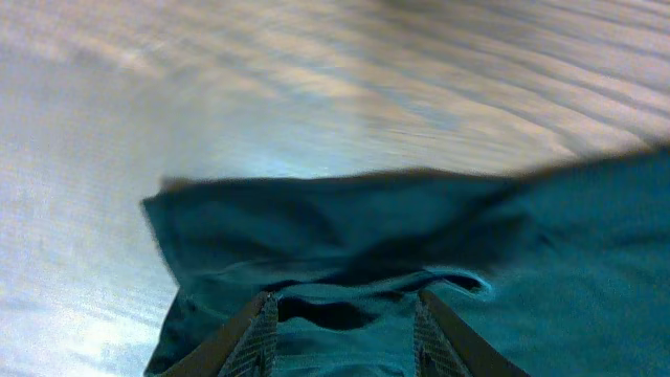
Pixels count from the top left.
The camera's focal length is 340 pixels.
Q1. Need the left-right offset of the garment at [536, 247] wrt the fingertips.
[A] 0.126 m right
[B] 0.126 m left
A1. [A]

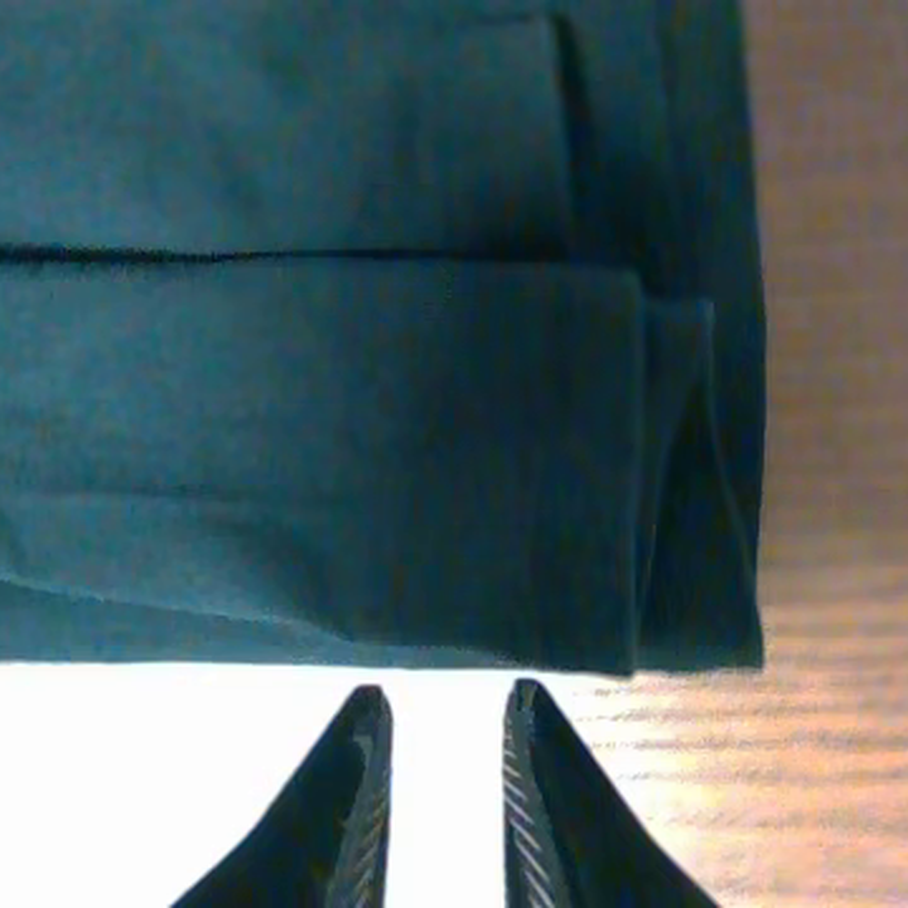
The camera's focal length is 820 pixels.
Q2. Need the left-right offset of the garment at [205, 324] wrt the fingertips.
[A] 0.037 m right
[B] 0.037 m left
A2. [B]

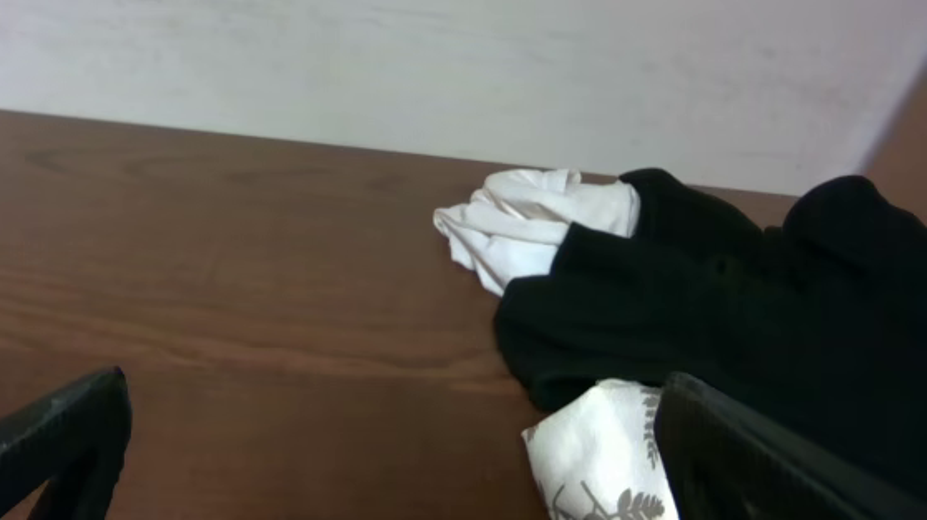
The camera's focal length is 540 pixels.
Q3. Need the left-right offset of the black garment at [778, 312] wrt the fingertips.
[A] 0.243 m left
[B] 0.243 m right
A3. [B]

